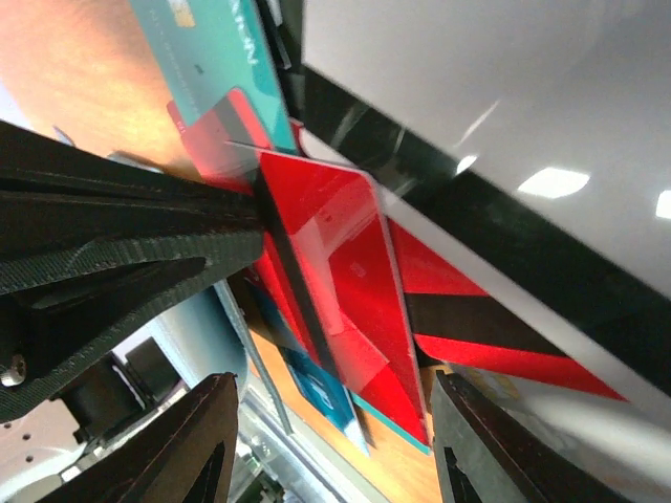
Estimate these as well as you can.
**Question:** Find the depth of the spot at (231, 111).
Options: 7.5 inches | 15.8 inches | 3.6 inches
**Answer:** 3.6 inches

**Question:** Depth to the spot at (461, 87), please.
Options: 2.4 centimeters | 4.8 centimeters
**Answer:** 4.8 centimeters

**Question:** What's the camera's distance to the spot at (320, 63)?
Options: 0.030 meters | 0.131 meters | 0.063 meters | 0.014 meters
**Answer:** 0.063 meters

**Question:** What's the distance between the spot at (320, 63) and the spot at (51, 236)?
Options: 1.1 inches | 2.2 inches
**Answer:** 2.2 inches

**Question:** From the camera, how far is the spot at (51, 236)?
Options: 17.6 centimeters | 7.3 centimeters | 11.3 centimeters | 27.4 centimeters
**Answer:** 7.3 centimeters

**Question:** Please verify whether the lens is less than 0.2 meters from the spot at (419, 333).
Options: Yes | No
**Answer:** Yes

